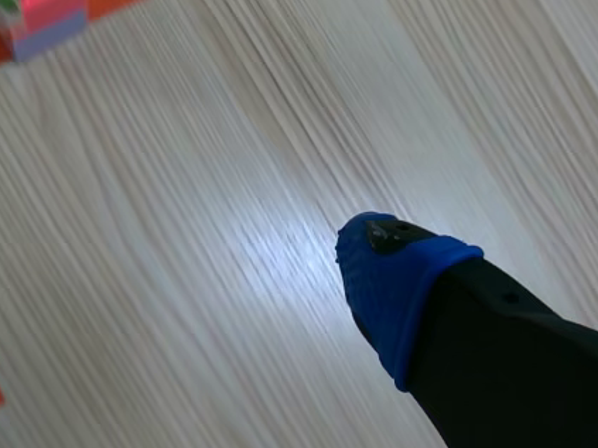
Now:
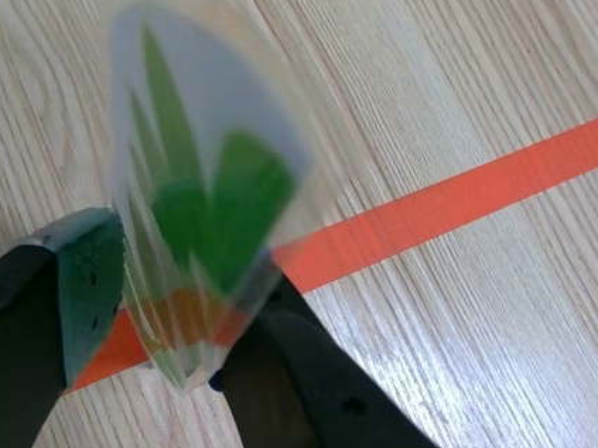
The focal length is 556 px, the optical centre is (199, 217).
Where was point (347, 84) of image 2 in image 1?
out of view
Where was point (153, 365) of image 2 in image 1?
[22, 61]
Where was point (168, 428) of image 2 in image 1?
[42, 109]
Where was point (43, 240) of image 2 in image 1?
on the gripper
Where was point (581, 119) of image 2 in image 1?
out of view
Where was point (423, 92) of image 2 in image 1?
out of view
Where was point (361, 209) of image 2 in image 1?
out of view
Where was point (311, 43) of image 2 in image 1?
out of view
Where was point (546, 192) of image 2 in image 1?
out of view
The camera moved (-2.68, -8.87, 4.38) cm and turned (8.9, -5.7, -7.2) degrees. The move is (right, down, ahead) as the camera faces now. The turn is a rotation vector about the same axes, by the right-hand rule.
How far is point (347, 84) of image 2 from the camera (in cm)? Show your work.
Match in image 1: out of view, so can't triangulate
Estimated depth ≈ 24.4 cm
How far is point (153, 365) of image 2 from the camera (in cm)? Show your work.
Match in image 1: (22, 61)
Lens distortion: small
Without the rotation = (22, 61) rotated by (-8.9, 5.7, 7.2) degrees = (100, 137)
Shift in y = 137 − 365 = -228 px
Pixels from centre = 137 − 217 = -80 px
Depth = (focal length × move down − pixels from centre × move ahead) ÷ shift = (556 × (-8.87) − (-80) × 4.38) ÷ (-228) = (-4931.72 − (-350.4)) ÷ (-228) = -4581.32 ÷ (-228) = 20.1 cm
